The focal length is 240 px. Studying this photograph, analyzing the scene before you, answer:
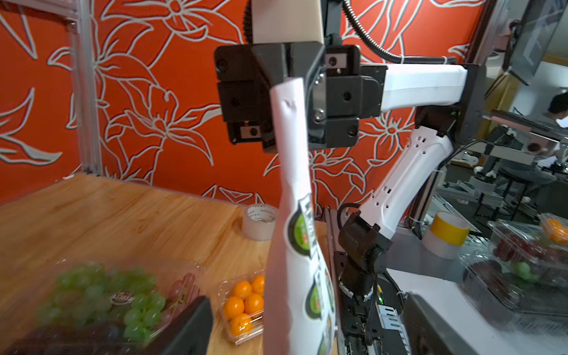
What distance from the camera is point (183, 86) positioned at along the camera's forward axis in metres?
0.713

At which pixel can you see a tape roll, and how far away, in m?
(259, 222), 0.576 m

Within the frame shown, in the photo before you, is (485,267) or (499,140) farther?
(499,140)

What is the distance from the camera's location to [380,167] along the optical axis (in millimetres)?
737

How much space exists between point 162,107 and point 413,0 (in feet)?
2.436

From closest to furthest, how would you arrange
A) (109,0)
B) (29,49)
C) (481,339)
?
1. (481,339)
2. (29,49)
3. (109,0)

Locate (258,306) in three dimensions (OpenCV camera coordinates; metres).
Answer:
(-0.038, 0.192, 0.391)

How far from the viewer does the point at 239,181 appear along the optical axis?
0.795 m

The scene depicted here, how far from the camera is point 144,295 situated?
0.331 metres

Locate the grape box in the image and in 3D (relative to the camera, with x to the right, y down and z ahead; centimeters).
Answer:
(100, 305), at (-21.8, 14.3, 31.1)

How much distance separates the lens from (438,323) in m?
0.068

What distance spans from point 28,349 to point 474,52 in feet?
3.089

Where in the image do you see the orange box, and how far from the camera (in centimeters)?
[244, 309], 38.9 centimeters

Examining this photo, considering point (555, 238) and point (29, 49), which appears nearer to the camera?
point (555, 238)

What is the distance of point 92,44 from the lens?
698 millimetres

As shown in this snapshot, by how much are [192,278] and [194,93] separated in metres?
0.516

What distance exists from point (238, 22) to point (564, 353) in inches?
38.50

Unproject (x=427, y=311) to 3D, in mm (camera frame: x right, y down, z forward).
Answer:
(47, 40, 74)

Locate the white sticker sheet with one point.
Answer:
(300, 279)

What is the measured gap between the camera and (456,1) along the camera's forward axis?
56.0 cm

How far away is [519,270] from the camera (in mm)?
446
